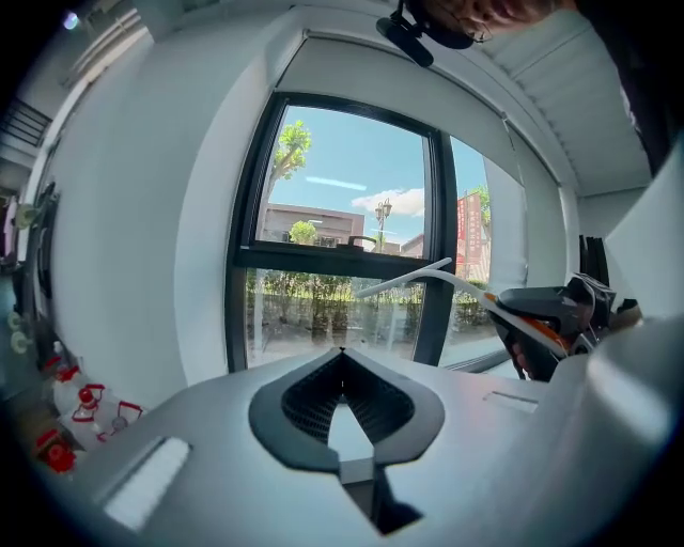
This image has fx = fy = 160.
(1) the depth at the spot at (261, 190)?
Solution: 540 mm
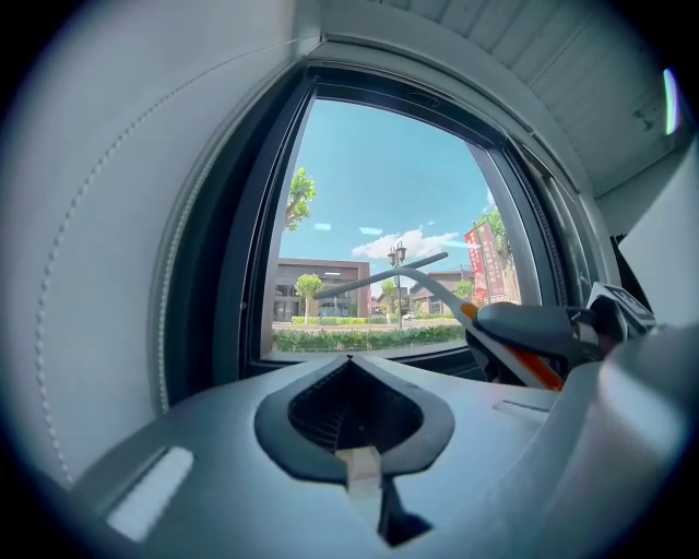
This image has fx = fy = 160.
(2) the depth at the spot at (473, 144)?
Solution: 444 mm
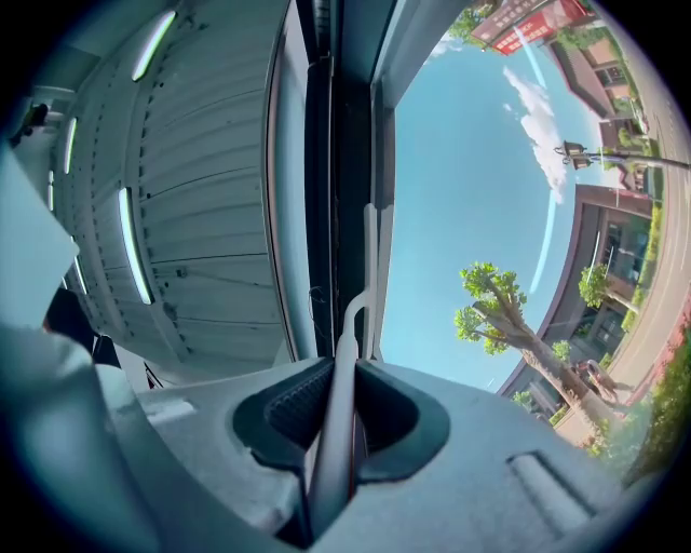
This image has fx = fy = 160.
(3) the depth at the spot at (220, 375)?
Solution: 1810 mm
